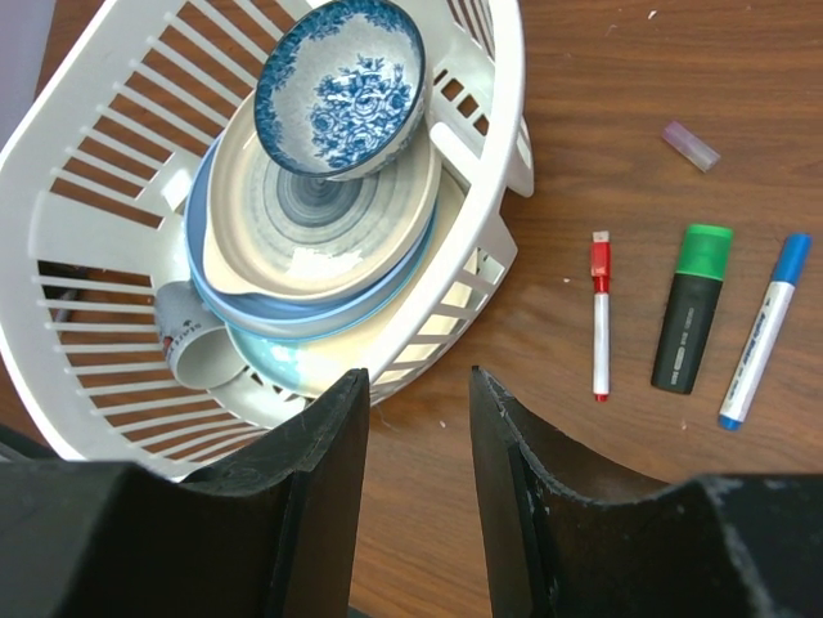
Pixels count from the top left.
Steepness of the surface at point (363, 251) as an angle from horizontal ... 6°
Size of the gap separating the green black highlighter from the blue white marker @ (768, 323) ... 0.018 m
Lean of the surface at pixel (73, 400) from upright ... 5°
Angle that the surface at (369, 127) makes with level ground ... 4°
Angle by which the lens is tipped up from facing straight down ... 26°
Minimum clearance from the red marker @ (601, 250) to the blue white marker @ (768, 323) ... 0.064 m
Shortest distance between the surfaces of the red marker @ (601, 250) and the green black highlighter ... 0.026 m
